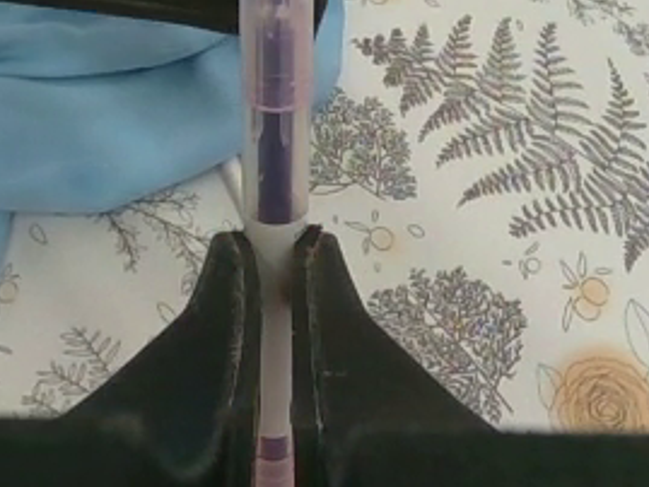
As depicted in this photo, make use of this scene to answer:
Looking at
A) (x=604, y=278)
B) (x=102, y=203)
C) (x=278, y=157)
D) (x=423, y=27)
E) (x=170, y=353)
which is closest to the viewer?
(x=170, y=353)

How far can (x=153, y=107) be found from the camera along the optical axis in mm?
345

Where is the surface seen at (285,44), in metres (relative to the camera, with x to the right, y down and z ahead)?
(-0.005, -0.025, 0.119)

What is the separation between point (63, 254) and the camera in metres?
0.336

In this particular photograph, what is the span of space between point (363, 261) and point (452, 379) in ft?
0.171

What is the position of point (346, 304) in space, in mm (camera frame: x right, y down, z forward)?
(2, 7, 113)

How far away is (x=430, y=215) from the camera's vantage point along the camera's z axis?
1.188 feet

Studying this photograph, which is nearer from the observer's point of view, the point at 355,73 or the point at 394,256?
the point at 394,256

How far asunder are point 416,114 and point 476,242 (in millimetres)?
58

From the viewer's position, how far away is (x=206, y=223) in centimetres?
34.8

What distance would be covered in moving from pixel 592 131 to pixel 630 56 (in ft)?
0.150

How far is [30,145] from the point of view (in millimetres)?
335

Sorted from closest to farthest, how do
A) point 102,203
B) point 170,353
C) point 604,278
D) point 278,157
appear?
point 170,353
point 278,157
point 102,203
point 604,278

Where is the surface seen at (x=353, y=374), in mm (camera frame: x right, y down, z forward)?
(3, 12, 92)

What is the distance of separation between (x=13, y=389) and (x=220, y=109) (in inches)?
4.69

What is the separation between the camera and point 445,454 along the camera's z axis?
35 mm

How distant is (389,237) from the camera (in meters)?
0.356

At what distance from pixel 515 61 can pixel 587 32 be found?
39mm

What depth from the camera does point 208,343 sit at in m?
0.099

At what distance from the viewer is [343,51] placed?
1.270 ft

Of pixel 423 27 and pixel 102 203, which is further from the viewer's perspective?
pixel 423 27

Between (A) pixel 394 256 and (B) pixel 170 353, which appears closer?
(B) pixel 170 353

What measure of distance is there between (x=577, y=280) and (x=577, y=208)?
0.030m
